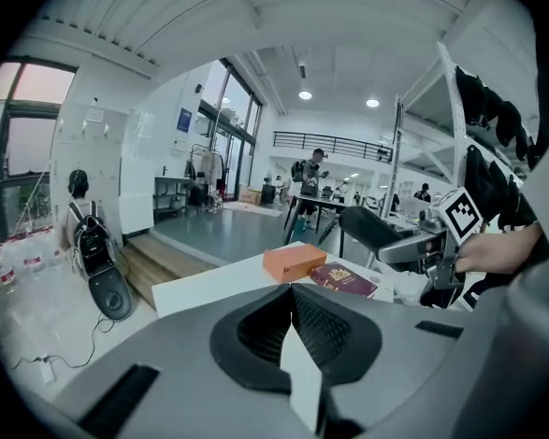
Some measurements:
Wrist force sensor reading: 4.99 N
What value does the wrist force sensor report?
4.99 N
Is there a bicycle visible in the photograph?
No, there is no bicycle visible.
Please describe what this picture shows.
The picture shows a fisheye view of a bright, high-ceilinged workspace, with a dark gripper in the foreground, an orange box and a dark red booklet on a white surface, and people in the background.
In the actual world, the point at (295,262) is how far from the point at (282,227)? A rough figure will do. Say it as you would aloud.
two hundred forty-six centimetres
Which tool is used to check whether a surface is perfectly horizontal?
A spirit level
Please report the distance between the lens and the point at (295,262). A rough figure will do. Say it as you would aloud.
fifty-two centimetres
